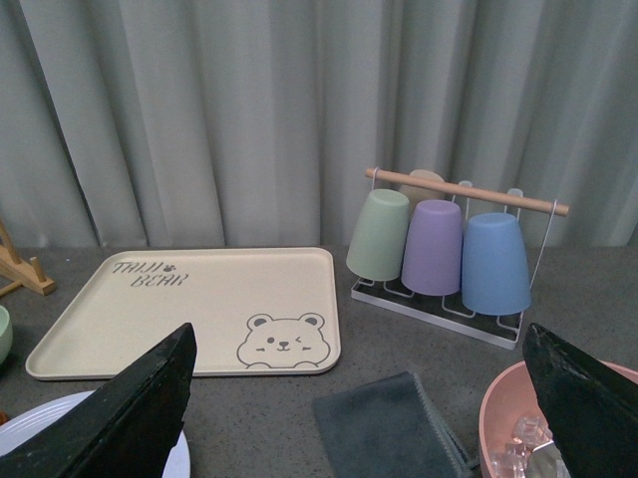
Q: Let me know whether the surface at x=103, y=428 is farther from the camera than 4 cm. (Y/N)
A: Y
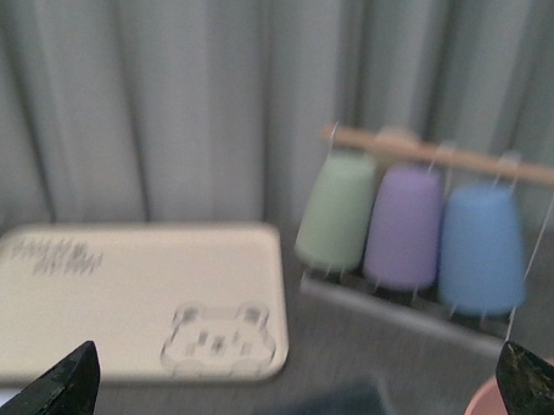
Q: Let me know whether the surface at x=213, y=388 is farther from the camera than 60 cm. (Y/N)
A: N
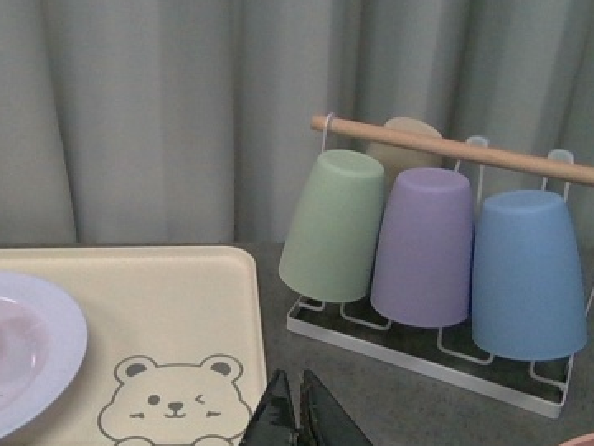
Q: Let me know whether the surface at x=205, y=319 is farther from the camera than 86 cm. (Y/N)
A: N
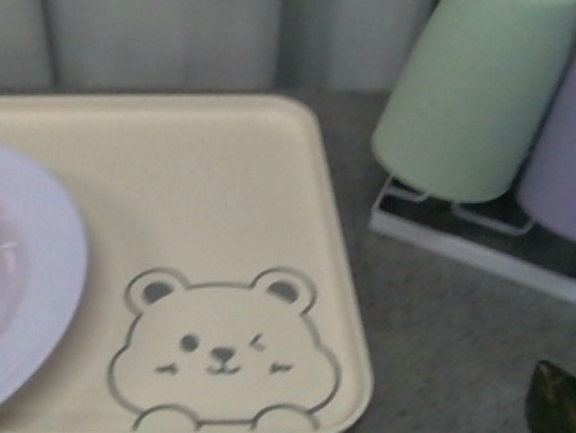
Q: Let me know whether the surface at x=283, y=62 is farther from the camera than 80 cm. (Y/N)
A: N
